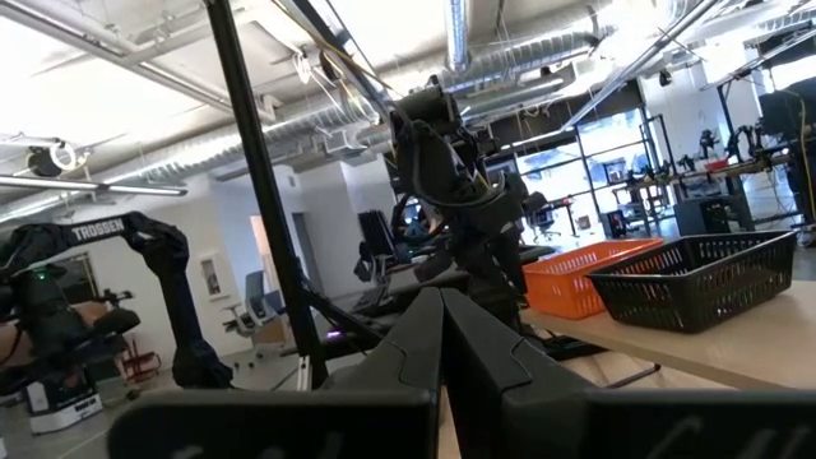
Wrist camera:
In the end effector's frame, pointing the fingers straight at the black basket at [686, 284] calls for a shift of 213 mm right and 99 mm down.
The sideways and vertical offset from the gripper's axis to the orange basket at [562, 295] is 167 mm right and 175 mm down.
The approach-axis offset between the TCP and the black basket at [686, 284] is 195 mm.
